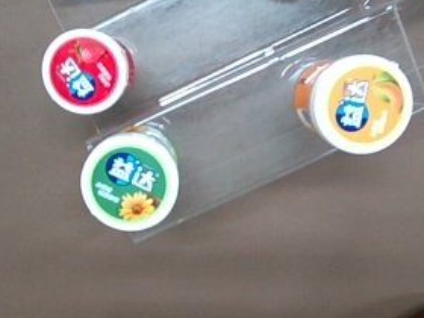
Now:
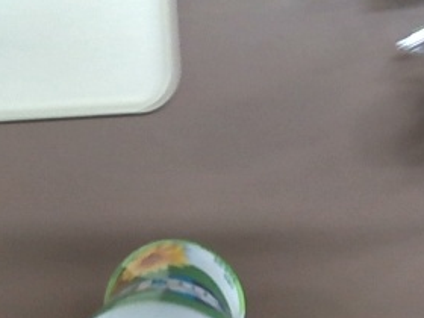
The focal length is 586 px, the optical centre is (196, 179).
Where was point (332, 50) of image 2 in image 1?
[18, 40]
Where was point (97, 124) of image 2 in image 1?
out of view
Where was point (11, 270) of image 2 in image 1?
out of view
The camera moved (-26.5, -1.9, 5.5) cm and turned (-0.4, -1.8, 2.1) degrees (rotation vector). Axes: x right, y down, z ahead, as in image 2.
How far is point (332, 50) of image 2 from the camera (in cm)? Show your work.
Match in image 1: (18, 40)
Lens distortion: small
Without the rotation = (18, 40) rotated by (0.4, 1.8, -2.1) degrees = (33, 43)
Disparity in x = 33 - 332 = -299 px
Pixels from centre = 33 - 196 = -163 px
Depth = (focal length * move right - pixels from centre * move ahead) / disparity = (586 * (-26.5) - (-163) * 5.5) / (-299) = (-15529 - (-896.5)) / (-299) = -14632.5 / (-299) = 48.9 cm
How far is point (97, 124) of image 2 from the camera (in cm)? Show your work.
Match in image 1: out of view, so can't triangulate
Depth by eye ~ 50.2 cm
